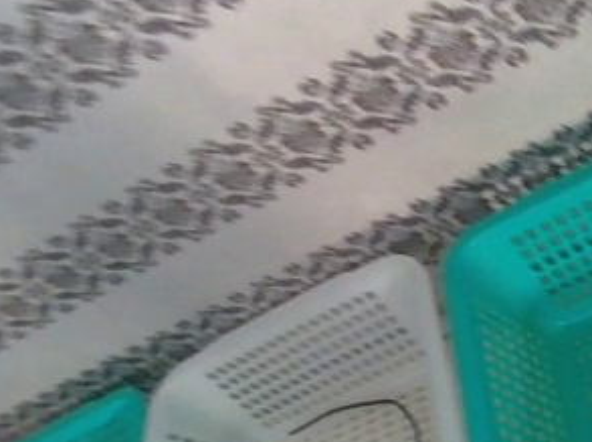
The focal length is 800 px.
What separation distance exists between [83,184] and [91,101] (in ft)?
0.24

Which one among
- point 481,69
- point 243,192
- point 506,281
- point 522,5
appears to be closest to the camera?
point 522,5

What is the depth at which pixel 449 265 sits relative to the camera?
52.8 centimetres

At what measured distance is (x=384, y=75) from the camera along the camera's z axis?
513 mm

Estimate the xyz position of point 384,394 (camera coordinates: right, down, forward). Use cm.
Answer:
(7.1, 14.0, 63.1)

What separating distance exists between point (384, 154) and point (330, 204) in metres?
0.06

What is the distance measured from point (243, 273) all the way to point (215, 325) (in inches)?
2.94

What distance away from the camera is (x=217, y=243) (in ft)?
2.06

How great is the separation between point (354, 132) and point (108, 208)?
0.19 m

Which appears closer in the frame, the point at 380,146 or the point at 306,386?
the point at 380,146

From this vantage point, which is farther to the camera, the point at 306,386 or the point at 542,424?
the point at 306,386

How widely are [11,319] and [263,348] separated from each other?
222 millimetres

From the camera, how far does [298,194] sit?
1.934 feet

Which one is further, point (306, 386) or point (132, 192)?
point (306, 386)

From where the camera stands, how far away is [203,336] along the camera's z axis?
0.71 m

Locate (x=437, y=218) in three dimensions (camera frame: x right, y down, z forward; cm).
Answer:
(10.8, -0.2, 60.4)

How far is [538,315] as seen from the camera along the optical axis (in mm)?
553

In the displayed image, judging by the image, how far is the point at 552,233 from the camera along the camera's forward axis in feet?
1.70

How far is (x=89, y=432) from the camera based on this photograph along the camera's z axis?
0.71 metres

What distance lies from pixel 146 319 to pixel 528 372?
33.7 cm

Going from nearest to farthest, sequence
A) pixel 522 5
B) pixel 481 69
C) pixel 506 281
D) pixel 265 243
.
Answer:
pixel 522 5
pixel 481 69
pixel 506 281
pixel 265 243

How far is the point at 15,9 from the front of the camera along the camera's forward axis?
488mm

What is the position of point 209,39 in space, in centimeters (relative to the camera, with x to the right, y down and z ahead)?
(-5.0, -10.8, 49.8)
